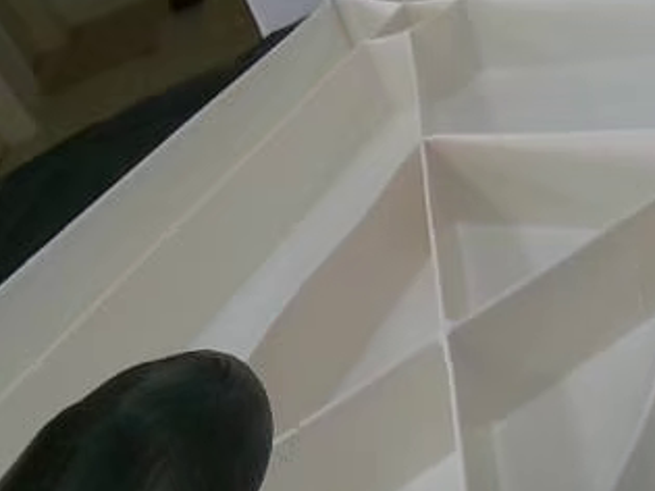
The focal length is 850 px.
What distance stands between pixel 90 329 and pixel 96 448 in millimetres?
165

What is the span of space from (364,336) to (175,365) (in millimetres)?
132

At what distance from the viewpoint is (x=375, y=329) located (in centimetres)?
22.5

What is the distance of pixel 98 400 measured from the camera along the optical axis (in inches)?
3.33

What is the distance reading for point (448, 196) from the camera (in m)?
0.25

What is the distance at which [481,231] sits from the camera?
0.800ft

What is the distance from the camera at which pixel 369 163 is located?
0.30 meters

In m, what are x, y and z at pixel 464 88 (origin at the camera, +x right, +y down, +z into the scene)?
(0.052, -0.059, 0.323)

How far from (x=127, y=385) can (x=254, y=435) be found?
18 mm

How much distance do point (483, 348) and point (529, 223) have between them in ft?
0.21

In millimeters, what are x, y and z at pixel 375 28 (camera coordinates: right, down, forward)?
(19, -83, 334)

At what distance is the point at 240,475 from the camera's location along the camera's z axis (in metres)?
0.09

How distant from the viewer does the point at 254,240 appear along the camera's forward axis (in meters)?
0.27

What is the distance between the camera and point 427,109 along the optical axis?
12.34 inches

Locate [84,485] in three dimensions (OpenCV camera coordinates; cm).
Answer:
(-1.9, 1.9, 6.9)

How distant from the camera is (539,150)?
0.23m

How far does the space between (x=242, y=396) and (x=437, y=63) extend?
0.811 ft
